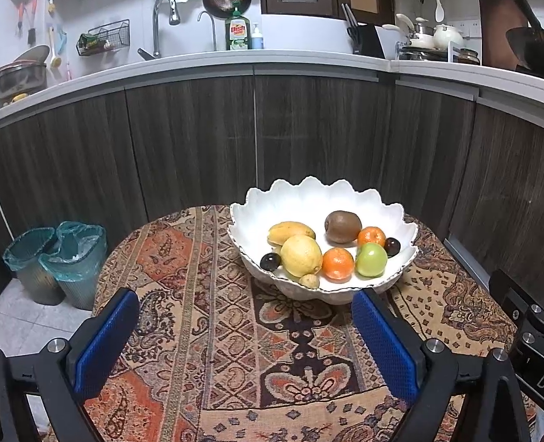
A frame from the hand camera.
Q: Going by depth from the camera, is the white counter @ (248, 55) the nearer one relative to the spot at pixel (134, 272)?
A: no
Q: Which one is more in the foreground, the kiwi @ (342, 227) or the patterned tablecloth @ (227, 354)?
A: the patterned tablecloth
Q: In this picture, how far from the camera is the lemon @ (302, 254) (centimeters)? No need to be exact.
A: roughly 34 centimeters
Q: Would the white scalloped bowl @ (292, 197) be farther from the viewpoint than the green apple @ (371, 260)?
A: yes
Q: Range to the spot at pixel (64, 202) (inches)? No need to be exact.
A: roughly 32 inches
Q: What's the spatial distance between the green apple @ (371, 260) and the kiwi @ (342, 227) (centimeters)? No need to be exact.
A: roughly 8 centimeters
